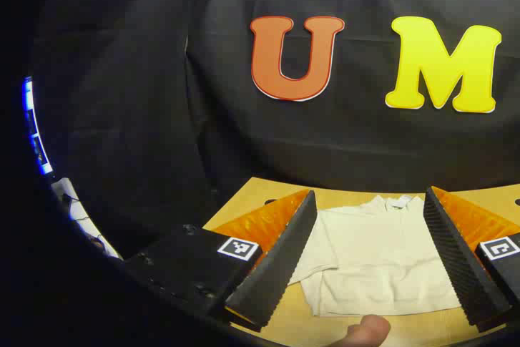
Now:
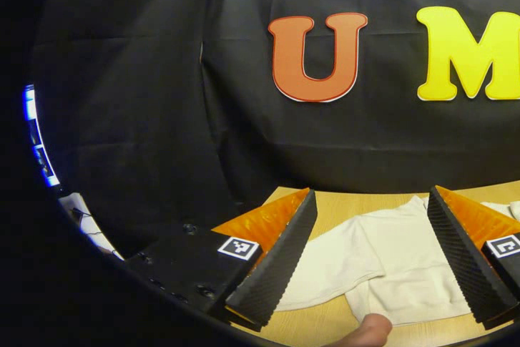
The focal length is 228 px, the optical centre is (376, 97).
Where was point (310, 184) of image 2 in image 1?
[283, 177]
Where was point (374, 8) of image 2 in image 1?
[352, 14]
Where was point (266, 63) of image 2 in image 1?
[246, 60]
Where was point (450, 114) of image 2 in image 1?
[416, 122]
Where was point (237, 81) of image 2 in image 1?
[218, 76]
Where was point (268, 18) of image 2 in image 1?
[251, 16]
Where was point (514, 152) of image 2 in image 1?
[478, 162]
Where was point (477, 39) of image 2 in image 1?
[450, 51]
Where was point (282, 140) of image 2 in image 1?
[256, 135]
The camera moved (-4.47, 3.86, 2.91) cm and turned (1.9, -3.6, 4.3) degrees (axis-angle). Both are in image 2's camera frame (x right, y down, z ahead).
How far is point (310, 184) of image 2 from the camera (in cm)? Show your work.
In image 1: (283, 177)
Lens distortion: too large to triangulate
Depth: about 68.6 cm
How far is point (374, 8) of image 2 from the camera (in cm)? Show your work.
In image 1: (352, 14)
Lens distortion: too large to triangulate
Depth: about 62.5 cm
